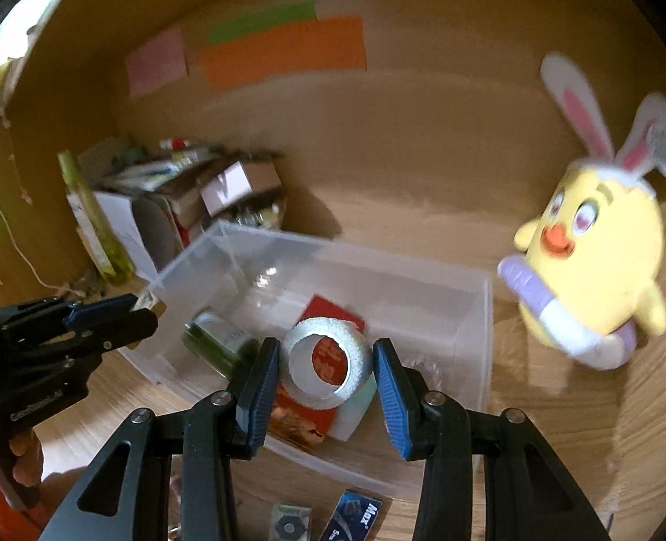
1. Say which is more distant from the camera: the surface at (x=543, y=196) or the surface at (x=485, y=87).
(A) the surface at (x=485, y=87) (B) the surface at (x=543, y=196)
B
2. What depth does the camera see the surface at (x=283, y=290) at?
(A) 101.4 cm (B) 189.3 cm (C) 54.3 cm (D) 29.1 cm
D
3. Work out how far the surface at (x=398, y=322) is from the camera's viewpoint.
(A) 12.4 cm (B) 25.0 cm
B
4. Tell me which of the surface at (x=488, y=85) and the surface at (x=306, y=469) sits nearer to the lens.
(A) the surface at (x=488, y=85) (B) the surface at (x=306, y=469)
B
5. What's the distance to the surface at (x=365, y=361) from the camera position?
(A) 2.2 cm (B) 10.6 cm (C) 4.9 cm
B
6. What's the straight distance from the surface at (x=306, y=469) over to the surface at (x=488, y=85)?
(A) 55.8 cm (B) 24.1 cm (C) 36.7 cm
C
